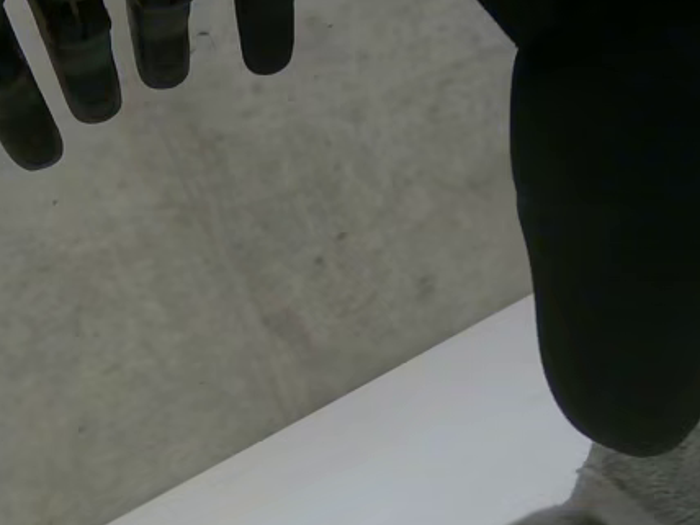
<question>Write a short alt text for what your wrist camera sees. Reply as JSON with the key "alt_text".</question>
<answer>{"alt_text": "Dark robot fingers at the top left and a large dark thumb-like part at the right, seen against a plain grey surface and a white area."}</answer>
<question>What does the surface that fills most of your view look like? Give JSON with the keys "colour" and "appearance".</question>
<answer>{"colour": "grey", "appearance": "mottled, with faint marks and a few small dark spots"}</answer>
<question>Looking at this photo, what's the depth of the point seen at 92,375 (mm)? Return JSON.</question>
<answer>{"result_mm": 622}</answer>
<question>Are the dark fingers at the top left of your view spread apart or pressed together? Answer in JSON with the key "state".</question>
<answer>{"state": "spread apart"}</answer>
